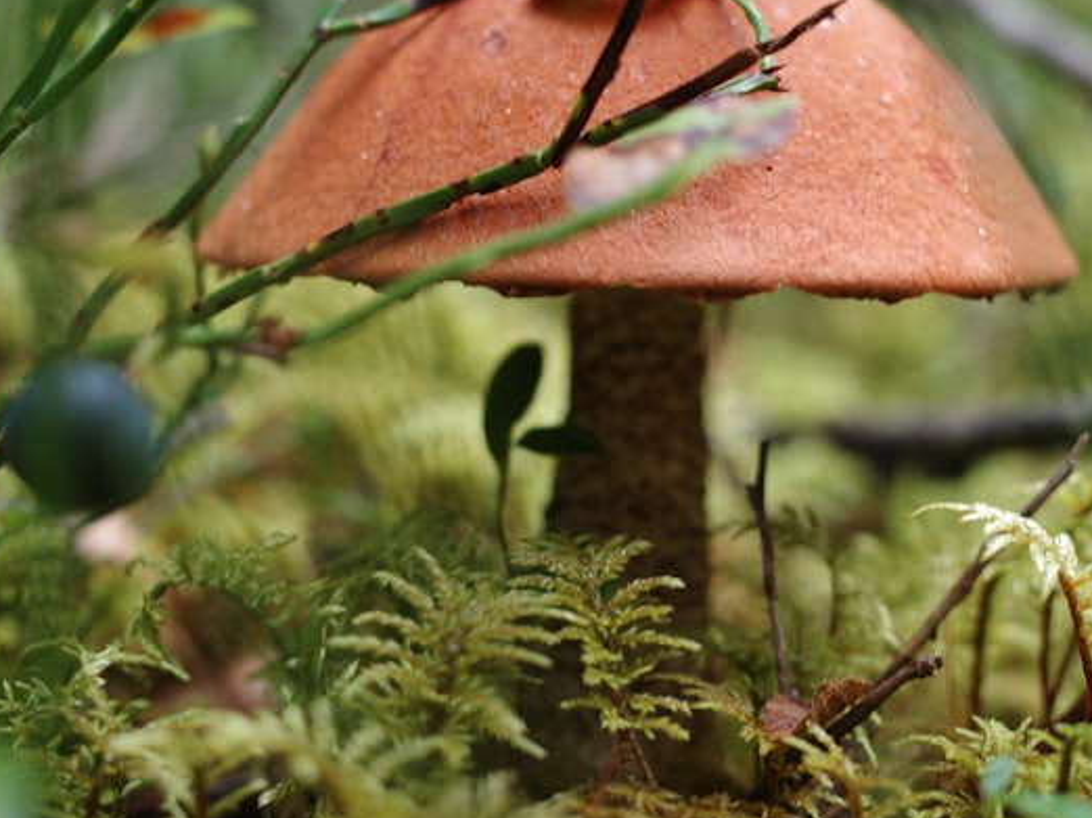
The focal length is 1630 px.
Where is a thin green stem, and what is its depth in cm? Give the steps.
Pixel: (505, 174)
Edge pixels: (197, 312), (837, 5)
Size in pixels = √((837 - 197)² + (312 - 5)²) = 710 px
Real size ≈ 5.2 cm
Depth = focal length × real size / size in pixels = 1630 × 5.2 / 710 = 11.9 cm
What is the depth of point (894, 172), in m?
0.14
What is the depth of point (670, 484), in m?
0.17
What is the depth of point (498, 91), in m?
0.14
